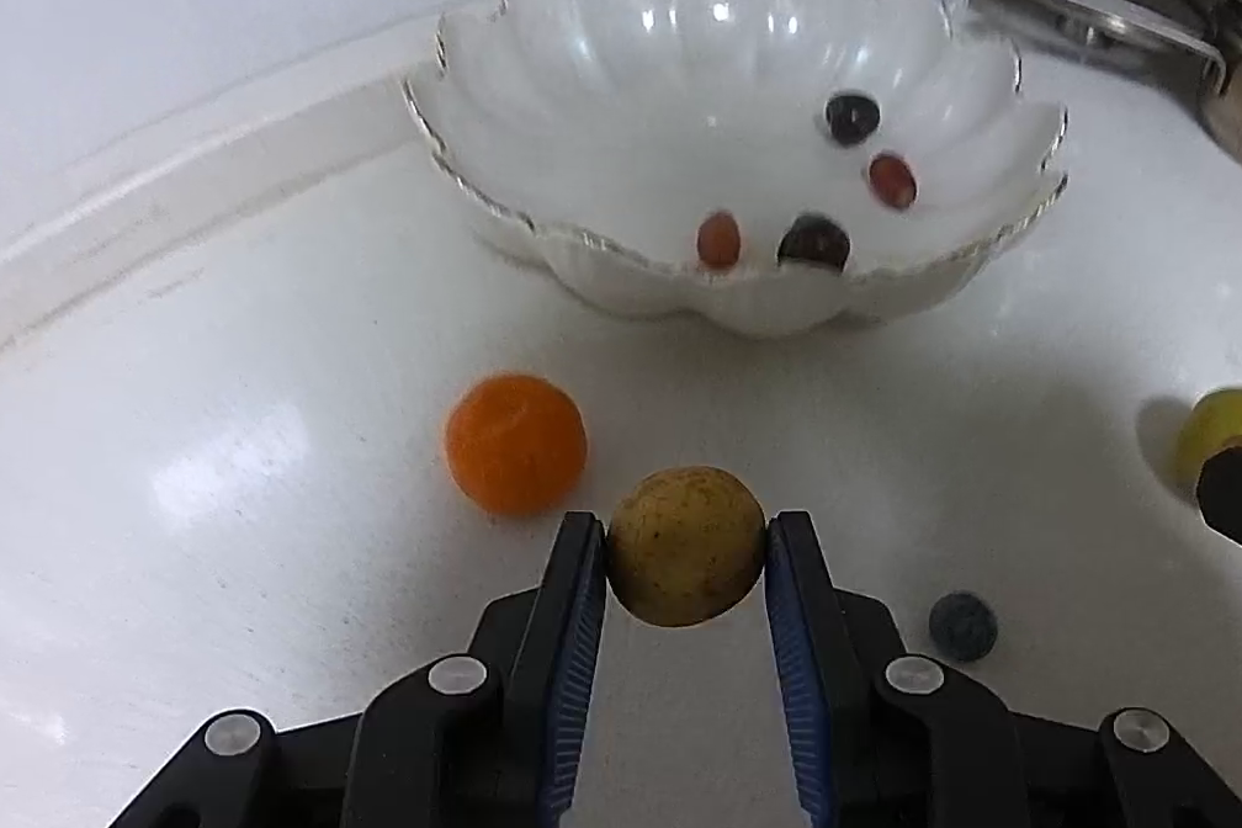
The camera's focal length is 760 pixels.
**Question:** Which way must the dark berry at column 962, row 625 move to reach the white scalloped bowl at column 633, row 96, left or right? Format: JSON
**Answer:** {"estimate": "left"}

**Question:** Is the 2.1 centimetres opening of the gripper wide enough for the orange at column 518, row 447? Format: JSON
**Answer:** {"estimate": false}

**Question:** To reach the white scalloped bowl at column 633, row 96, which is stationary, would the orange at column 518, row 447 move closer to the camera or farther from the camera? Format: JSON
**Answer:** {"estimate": "farther"}

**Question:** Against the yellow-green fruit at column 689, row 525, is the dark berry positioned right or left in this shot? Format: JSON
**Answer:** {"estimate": "right"}

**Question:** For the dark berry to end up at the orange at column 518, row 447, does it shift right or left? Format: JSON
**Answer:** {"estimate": "left"}

